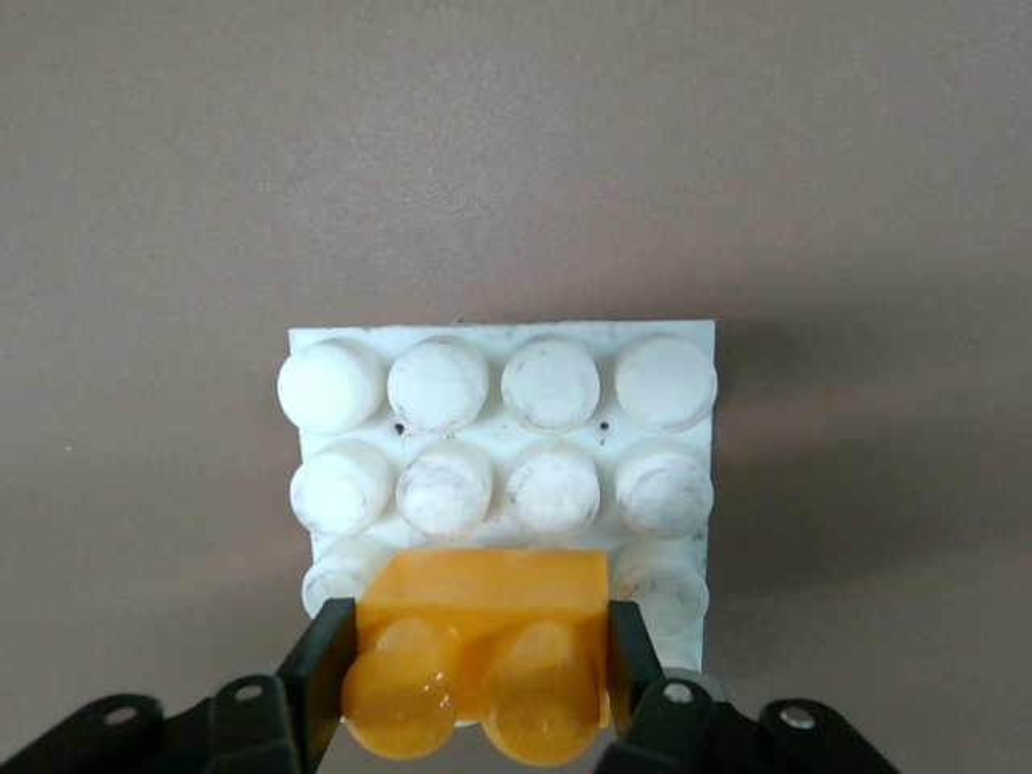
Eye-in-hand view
> 40 mm of clearance, enough for the yellow block?
A. Yes
B. No
B.
